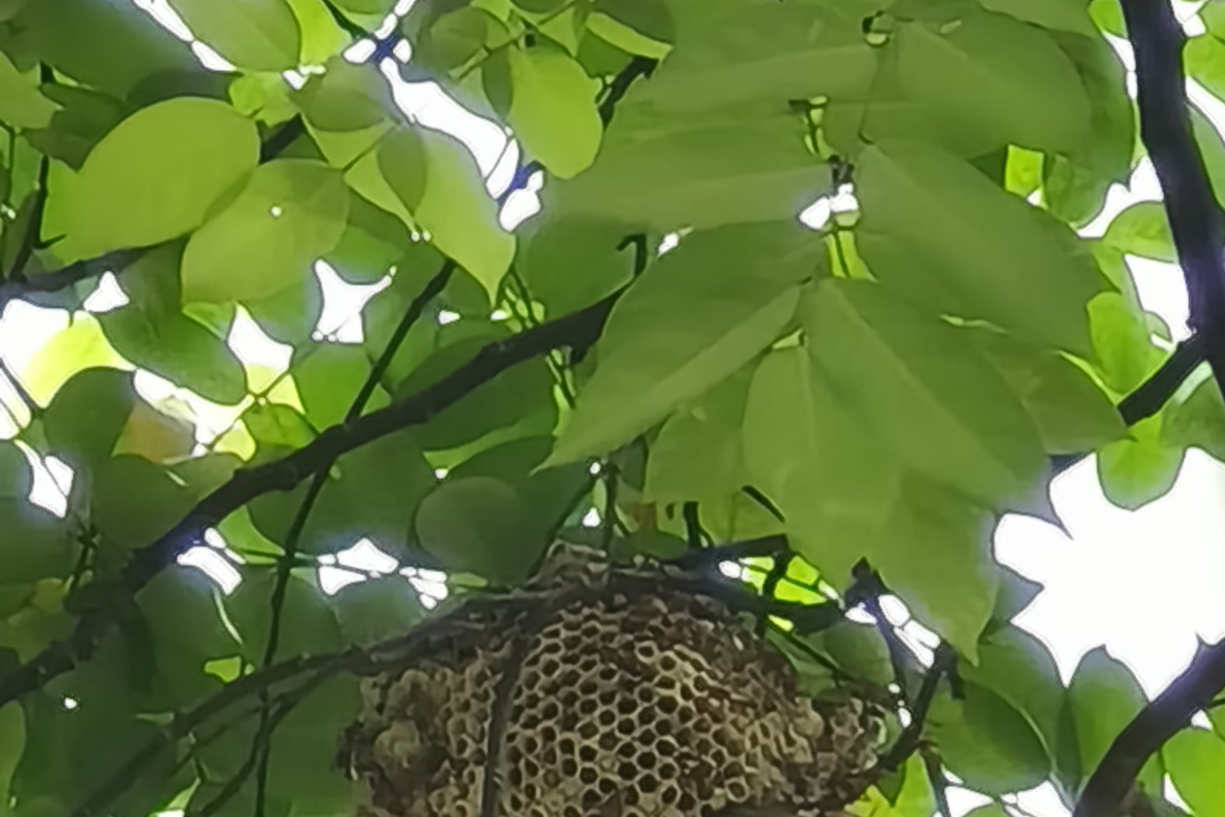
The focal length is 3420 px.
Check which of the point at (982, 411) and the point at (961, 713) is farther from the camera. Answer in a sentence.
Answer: Comparing the point at (982, 411) with the point at (961, 713), the object at greater depth is the point at (961, 713).
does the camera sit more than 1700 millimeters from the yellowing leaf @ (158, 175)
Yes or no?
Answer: No
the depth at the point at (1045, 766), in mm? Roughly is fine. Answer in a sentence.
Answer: The camera sees the point at (1045, 766) at a depth of 1129 millimeters.
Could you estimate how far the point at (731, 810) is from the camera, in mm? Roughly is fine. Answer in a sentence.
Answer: The estimated depth of the point at (731, 810) from the camera is 997 millimeters.
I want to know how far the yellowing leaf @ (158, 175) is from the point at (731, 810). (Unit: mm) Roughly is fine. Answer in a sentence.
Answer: The vector from the yellowing leaf @ (158, 175) to the point at (731, 810) has a length of 247 millimeters.
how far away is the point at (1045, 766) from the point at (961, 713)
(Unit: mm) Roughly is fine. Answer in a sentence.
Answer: As the crow flies, the point at (961, 713) to the point at (1045, 766) is 34 millimeters.
